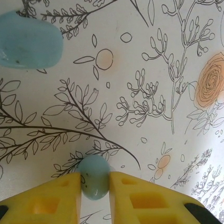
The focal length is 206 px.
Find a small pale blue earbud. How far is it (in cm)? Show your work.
Location: (94, 182)
Endpoints: (90, 154), (101, 198)
Size in the image = sqrt((101 - 90)^2 + (198 - 154)^2) = 45 px
Actual size ≈ 2.0 cm
Distance from the camera = focal length * actual size / size in the image = 206 * 2.0 / 45 = 9.2 cm
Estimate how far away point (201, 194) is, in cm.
21.1
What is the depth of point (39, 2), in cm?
6.4
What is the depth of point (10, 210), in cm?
6.2
